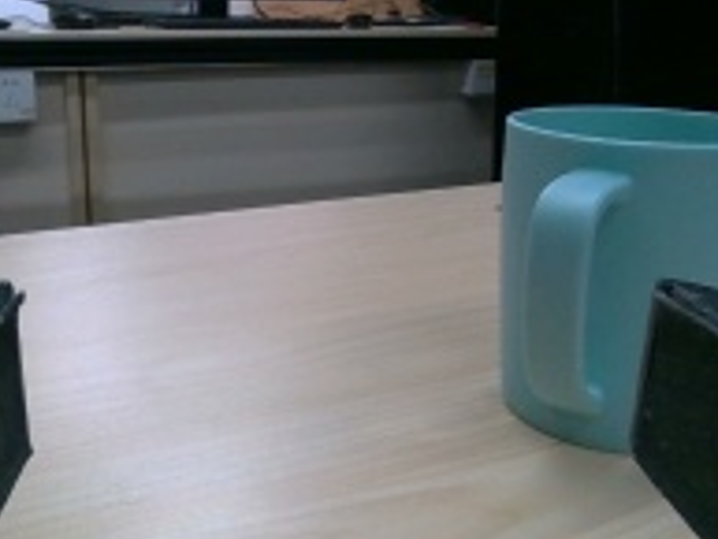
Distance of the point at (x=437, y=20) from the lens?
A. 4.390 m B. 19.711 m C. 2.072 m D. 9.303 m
C
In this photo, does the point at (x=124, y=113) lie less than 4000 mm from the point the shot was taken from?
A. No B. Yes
B
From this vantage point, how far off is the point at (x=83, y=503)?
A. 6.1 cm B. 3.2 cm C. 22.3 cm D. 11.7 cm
C
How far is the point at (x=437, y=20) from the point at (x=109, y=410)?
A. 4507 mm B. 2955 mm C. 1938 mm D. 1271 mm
C
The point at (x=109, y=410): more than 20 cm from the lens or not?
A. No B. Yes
B
